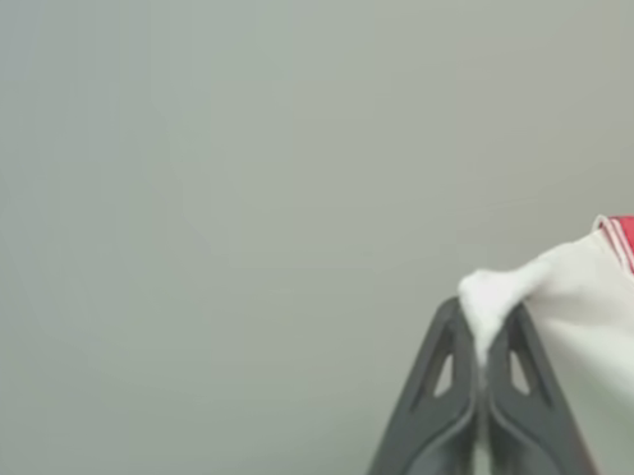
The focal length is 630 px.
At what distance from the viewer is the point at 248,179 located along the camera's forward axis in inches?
19.69

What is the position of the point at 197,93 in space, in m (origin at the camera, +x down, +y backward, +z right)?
(-0.101, -0.473, -0.081)

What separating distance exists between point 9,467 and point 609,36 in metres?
0.621

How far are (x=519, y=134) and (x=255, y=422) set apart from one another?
35.2 centimetres

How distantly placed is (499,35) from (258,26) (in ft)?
0.593

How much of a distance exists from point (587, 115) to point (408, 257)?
199 mm

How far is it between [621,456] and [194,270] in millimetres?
433

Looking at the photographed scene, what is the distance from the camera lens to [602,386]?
0.377 feet

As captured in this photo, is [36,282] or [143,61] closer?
[143,61]

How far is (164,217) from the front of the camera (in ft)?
1.654

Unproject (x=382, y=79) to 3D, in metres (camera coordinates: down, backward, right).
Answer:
(-0.121, -0.482, 0.051)

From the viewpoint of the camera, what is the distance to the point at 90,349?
0.538 metres

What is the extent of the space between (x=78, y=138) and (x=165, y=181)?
2.44 inches

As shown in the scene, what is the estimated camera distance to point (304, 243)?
52.6 cm

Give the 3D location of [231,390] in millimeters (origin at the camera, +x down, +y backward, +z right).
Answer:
(135, -570, -73)

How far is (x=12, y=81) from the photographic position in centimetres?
45.8

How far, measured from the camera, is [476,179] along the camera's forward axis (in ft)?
1.711

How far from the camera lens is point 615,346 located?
11.3cm

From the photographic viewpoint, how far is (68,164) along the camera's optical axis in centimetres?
48.2
